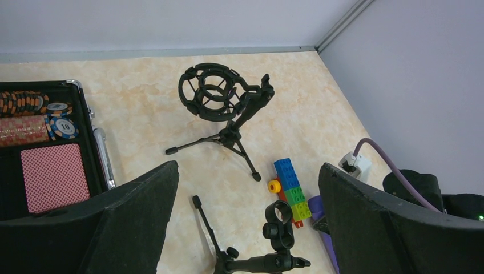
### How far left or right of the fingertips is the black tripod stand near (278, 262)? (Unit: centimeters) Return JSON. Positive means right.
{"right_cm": 3.6}

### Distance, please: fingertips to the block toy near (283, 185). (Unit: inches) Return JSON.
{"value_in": 15.0}

